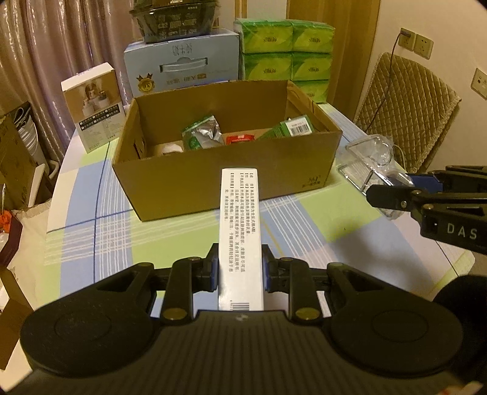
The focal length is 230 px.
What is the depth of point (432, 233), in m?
0.097
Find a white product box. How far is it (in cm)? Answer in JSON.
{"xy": [240, 286], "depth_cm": 11.8}
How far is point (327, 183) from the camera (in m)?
0.416
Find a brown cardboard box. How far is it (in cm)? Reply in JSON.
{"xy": [173, 184], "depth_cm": 30.4}
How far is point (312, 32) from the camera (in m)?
0.455
